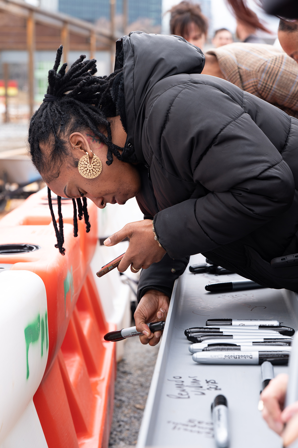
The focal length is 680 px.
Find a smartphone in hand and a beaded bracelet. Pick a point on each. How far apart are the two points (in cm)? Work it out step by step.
Smartphone in hand: pixel (109, 266), depth ≈ 116.2 cm
Beaded bracelet: pixel (156, 236), depth ≈ 110.1 cm
Gap in the image plane ≈ 9.4 cm
Depth gap = 116.2 − 110.1 = 6.1 cm
Distance = √(gap in the image plane² + depth gap²) = √(9.4² + 6.1²) = 11.2 cm
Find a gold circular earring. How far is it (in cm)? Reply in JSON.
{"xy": [89, 166], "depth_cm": 117.4}
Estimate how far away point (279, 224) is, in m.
1.104
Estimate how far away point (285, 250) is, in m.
1.126
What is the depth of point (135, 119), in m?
1.129
